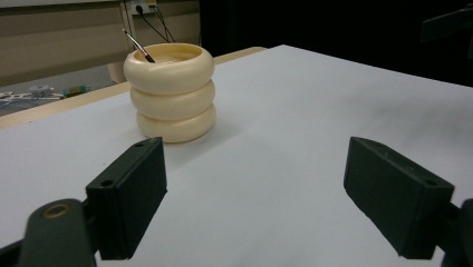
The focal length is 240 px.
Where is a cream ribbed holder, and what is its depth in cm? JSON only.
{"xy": [173, 87], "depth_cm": 25.6}
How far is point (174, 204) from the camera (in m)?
0.226
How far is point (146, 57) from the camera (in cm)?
29.2
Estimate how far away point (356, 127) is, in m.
0.346
